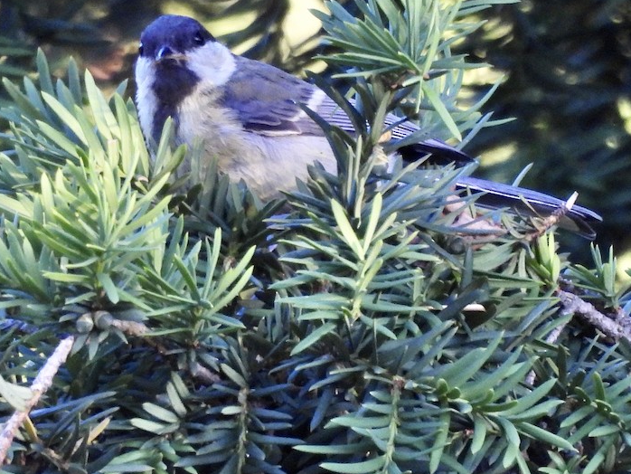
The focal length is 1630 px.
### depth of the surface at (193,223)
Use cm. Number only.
25.3

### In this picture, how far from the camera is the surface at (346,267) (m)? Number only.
0.239

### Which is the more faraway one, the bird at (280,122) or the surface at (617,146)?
bird at (280,122)

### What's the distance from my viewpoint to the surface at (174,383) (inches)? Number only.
9.4

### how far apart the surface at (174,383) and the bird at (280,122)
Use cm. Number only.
19.4

